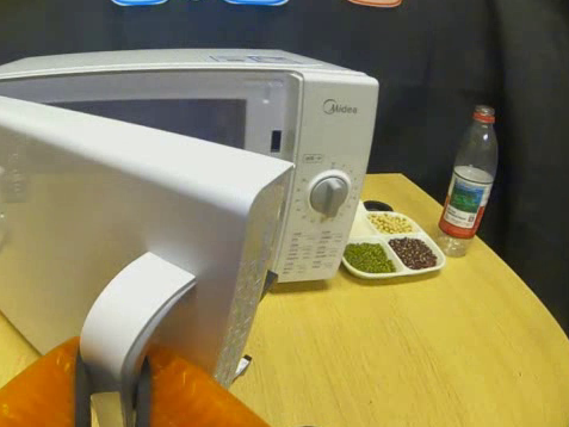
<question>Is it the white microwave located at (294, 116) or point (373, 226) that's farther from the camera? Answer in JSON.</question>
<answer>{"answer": "point (373, 226)"}</answer>
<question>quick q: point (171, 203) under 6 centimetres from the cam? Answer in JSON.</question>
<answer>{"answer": false}</answer>
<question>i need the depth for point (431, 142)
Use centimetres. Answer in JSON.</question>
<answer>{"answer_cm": 87.2}</answer>
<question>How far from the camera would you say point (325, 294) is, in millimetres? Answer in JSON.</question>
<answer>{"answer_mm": 429}</answer>
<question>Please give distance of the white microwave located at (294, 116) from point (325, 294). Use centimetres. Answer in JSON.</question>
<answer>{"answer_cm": 22.6}</answer>
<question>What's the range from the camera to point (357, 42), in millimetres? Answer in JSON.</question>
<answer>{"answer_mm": 746}</answer>
